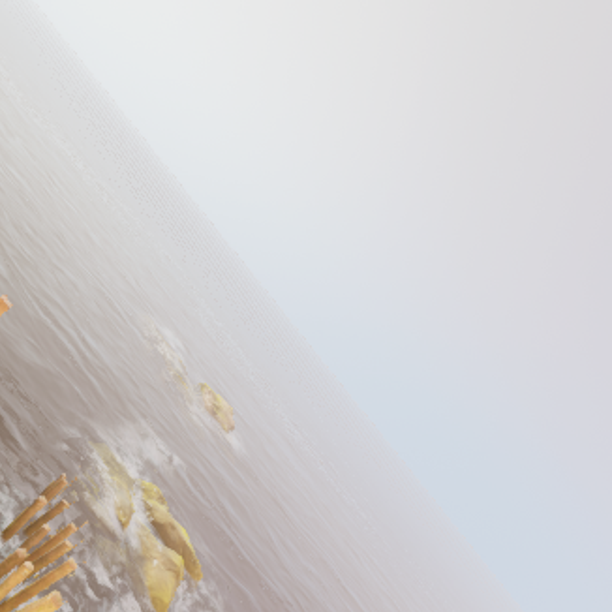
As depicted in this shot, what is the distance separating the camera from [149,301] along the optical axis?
200 ft

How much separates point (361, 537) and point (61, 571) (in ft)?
233

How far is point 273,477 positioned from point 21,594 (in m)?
44.1

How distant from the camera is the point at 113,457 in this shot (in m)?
25.9

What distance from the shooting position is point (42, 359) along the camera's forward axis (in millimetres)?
27580

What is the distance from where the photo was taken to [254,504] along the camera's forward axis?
4480 centimetres

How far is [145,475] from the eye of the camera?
29825 millimetres

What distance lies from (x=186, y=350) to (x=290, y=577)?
26.8 meters

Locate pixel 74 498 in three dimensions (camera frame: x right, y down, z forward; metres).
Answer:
(-8.37, 6.77, 20.90)

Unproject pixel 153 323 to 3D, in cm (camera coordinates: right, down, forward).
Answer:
(-1387, 145, 5185)

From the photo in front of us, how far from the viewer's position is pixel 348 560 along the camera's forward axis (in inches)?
2450

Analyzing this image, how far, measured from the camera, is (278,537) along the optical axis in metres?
44.6

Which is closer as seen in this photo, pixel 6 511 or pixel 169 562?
pixel 6 511

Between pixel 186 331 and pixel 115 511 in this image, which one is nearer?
pixel 115 511

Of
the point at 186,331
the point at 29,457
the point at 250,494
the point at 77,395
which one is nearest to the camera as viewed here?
the point at 29,457

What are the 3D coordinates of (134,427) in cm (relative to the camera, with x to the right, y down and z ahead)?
(-977, 663, 3286)

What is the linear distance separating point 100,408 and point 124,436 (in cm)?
196

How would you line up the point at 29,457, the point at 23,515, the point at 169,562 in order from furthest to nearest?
1. the point at 169,562
2. the point at 29,457
3. the point at 23,515

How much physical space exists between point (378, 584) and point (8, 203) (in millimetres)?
54071

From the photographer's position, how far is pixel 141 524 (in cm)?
2322

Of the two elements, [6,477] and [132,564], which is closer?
[6,477]

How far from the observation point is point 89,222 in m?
60.8

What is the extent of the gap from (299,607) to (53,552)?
26.8m
